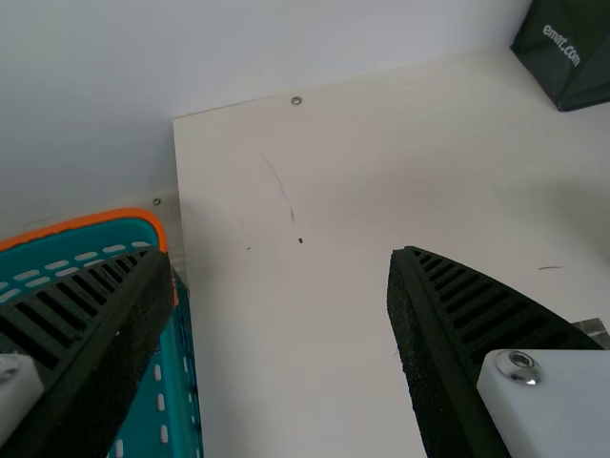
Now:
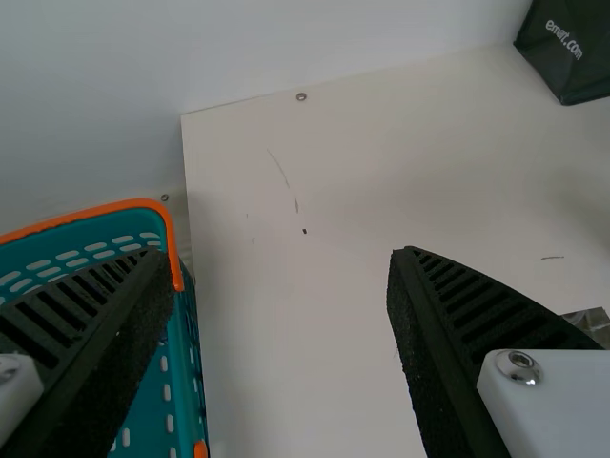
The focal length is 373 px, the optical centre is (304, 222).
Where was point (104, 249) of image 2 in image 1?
[95, 258]
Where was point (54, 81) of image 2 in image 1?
[42, 85]
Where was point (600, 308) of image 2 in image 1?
[597, 319]
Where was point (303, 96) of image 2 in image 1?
[298, 100]
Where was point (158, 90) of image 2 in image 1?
[150, 94]
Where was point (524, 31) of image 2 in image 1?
[522, 35]
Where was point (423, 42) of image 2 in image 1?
[420, 46]
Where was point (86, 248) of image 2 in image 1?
[76, 258]
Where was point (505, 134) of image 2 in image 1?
[503, 140]
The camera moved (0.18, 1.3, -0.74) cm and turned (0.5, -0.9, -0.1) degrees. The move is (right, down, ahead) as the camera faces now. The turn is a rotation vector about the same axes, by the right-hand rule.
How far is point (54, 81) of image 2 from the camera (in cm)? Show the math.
In image 1: (42, 85)
Lens distortion: small
Corrected for the turn = (42, 85) rotated by (-0.5, 0.9, 0.1) degrees = (52, 90)
Parallax in y = 90 − 81 = 9 px, too small to triangulate
Estimated depth ≈ 43.0 cm
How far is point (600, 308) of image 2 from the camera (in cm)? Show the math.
In image 1: (597, 319)
Lens distortion: small
Corrected for the turn = (597, 319) rotated by (-0.5, 0.9, 0.1) degrees = (607, 324)
Parallax in y = 324 − 308 = 16 px
Pixels from centre = 324 − 222 = 102 px
Depth = (focal length × move down − pixels from centre × move ahead) ÷ parallax = (373 × 1.3 − 102 × (-0.74)) ÷ 16 = (484.9 − (-75.48)) ÷ 16 = 560.38 ÷ 16 = 35.0 cm
